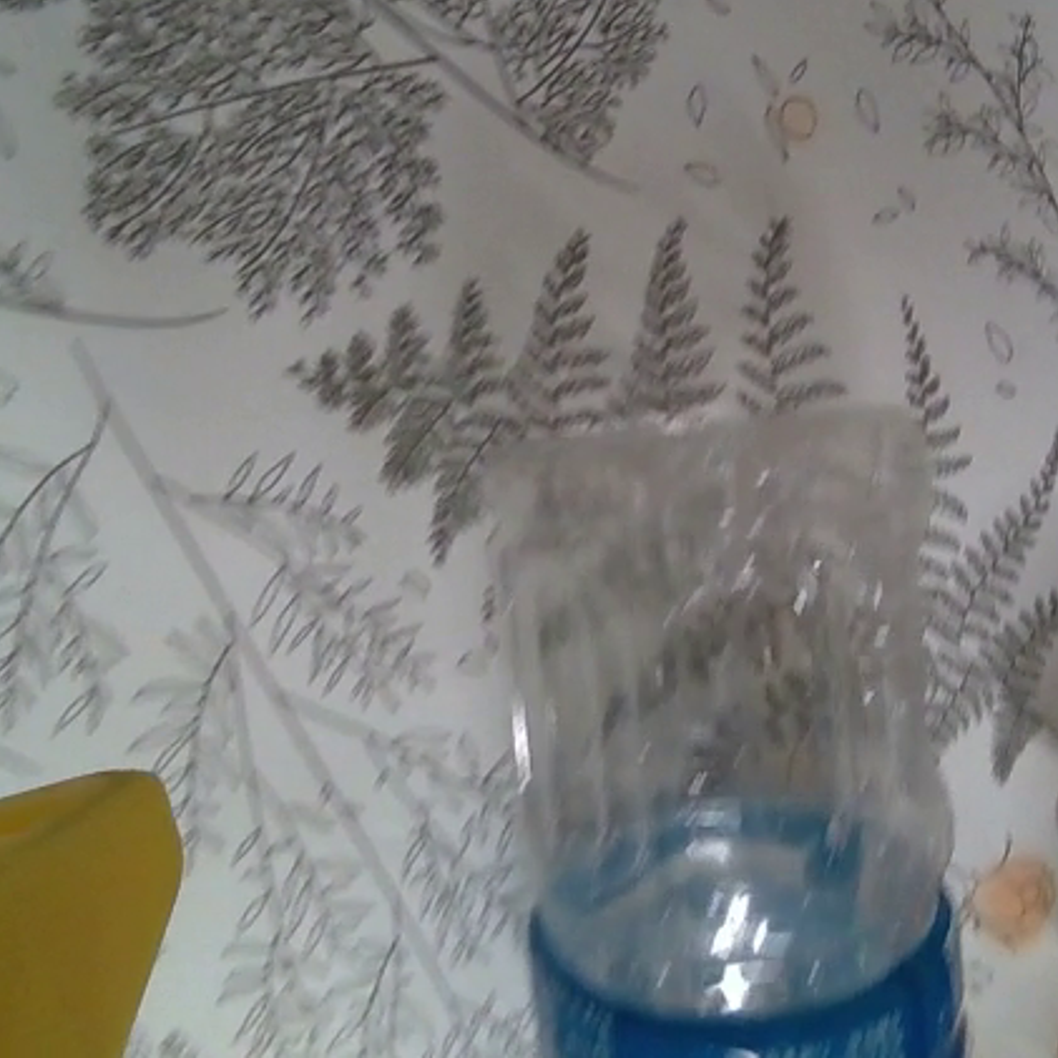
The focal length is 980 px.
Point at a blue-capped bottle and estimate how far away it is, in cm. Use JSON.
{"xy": [737, 818], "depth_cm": 13.5}
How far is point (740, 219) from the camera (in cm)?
17.8
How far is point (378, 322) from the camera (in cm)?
16.3
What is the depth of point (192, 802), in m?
0.159
